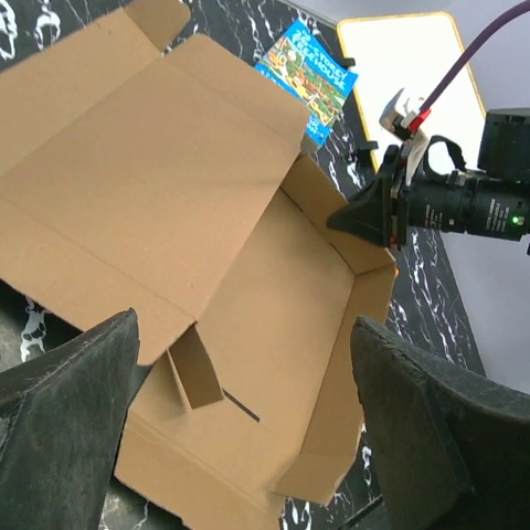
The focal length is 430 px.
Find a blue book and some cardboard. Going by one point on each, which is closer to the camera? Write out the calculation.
Blue book: at (297, 63), depth ≈ 59.9 cm
Cardboard: at (142, 173), depth ≈ 35.9 cm
Comparison: 35.9 < 59.9
Closer to the camera: cardboard
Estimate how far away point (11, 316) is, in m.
0.299
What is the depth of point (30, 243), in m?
0.297
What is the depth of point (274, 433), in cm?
41.6
